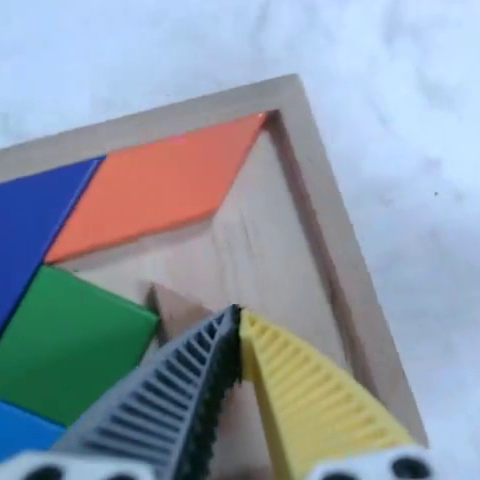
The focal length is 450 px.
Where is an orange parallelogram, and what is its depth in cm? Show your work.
Location: (167, 184)
Edges: (142, 145), (167, 229)
Apparent span = √((167 − 142)² + (229 − 145)²) = 88 px
Actual span ≈ 2.6 cm
Depth = focal length × actual span ÷ apparent span = 450 × 2.6 ÷ 88 = 13.3 cm
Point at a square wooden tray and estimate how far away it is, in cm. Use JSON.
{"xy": [278, 252], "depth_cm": 14.2}
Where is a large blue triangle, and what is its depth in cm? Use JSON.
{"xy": [16, 430], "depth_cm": 12.0}
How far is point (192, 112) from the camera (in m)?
0.137
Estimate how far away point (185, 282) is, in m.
0.137
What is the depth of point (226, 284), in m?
0.139
